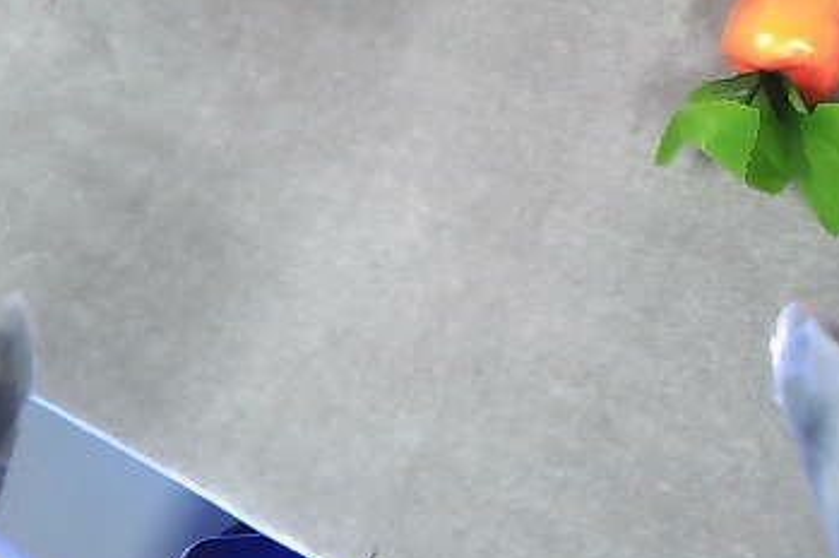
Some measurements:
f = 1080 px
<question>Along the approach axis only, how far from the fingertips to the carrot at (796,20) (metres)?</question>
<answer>about 0.206 meters</answer>
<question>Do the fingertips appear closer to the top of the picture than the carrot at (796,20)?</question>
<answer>no</answer>
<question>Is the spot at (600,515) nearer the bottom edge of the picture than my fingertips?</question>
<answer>yes</answer>
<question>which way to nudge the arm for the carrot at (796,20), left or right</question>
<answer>right</answer>
